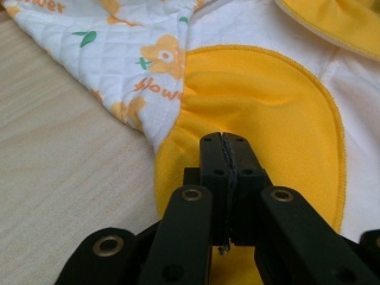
What's the depth of the yellow rounded leg panel at (256, 112) in this frame? Round it.
Answer:
10 centimetres
Where along the depth axis is point (259, 88), counting from the camera? Round it.
Answer:
12 centimetres
Now determine: point (335, 85) or point (109, 223), which is farther from the camera?
Answer:
Point (335, 85)
point (347, 120) vs point (263, 114), which is further away
Answer:
Point (347, 120)
Find the depth of point (324, 49). Round it.
Answer:
16 centimetres
In this image, is point (47, 256) over 8 centimetres away from the camera? (Y/N)
Answer:
Y
So how far is the yellow rounded leg panel at (256, 112) from point (324, 49)? Round it.
Answer:
9 centimetres
